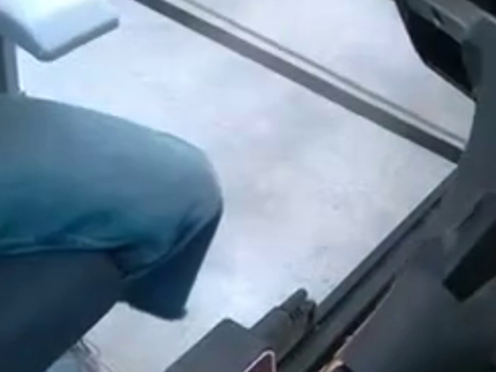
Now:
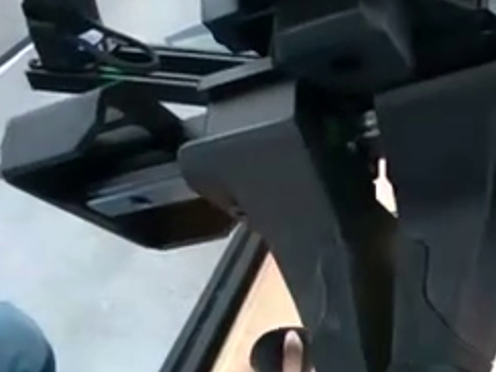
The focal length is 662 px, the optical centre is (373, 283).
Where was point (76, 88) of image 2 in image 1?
out of view
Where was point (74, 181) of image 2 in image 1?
moved
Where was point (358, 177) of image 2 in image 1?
moved
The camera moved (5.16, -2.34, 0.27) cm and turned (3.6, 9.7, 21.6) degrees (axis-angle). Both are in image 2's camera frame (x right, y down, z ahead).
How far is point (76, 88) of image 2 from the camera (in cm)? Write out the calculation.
Match in image 1: out of view, so can't triangulate
Depth ≈ 61.4 cm
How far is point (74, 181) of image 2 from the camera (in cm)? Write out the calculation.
Match in image 1: it moved, so can't triangulate
Depth ≈ 16.7 cm
